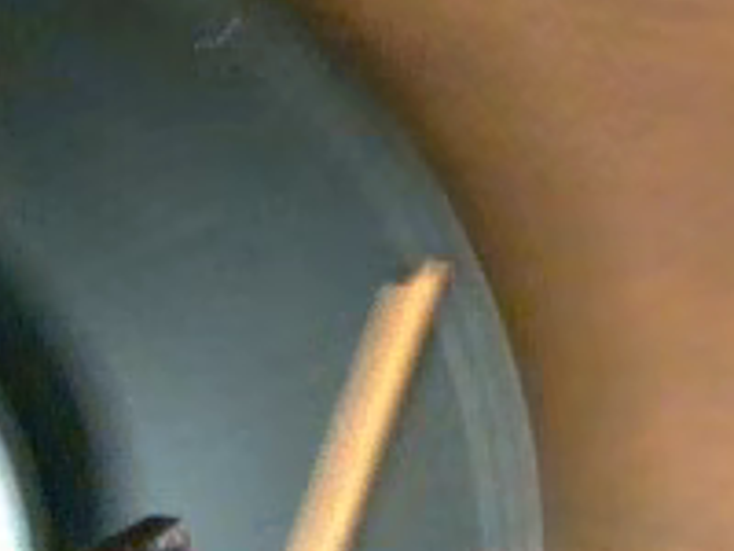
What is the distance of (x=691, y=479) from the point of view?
31.1 cm

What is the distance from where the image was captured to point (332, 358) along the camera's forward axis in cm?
34.2

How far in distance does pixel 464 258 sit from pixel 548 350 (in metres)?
0.034

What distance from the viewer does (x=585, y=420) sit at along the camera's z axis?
0.320 metres

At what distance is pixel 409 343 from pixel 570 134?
0.235 feet

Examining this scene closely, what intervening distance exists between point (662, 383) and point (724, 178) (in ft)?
0.188

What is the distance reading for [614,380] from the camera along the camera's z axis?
31.5 cm

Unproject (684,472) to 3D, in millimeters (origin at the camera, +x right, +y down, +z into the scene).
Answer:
(84, 52, 312)

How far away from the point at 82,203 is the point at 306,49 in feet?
0.277

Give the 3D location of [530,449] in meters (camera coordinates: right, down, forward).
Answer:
(0.044, 0.046, 0.322)

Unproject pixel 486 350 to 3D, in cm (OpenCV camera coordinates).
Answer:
(3.2, 2.0, 31.8)

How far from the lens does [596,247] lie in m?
0.310

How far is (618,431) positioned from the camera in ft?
1.040

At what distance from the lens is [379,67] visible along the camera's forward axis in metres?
0.325

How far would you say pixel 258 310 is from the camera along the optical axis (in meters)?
0.349

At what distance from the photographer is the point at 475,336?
31.8cm
